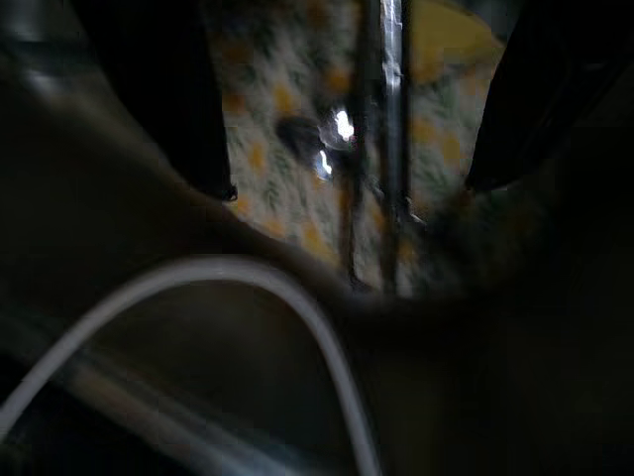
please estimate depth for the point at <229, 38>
0.26 metres

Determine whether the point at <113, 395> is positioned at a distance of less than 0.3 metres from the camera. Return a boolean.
True

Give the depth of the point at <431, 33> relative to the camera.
0.23 metres

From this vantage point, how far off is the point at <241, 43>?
0.26 metres

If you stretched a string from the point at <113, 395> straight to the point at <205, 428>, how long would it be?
0.06 metres

